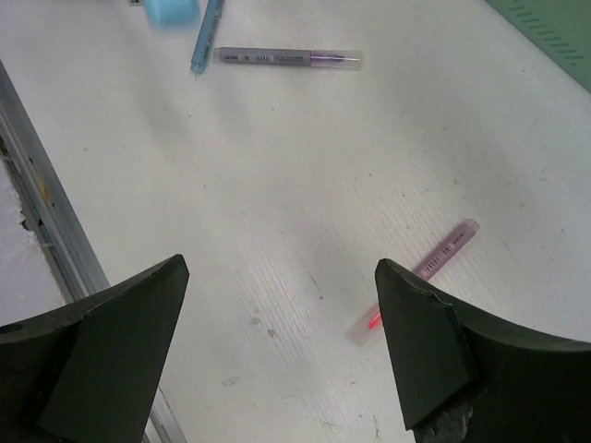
Would a hand coming straight in from the left edge of the frame pass the pink pen at <434, 266>'s horizontal position before reaching the blue pen at <205, 41>'s?
Answer: No
To widen the gap between the blue pen at <205, 41> and the pink pen at <434, 266> by nudging only the pink pen at <434, 266>, which side of the pink pen at <434, 266> do you touch, right or left, in the camera's view?
Answer: Left
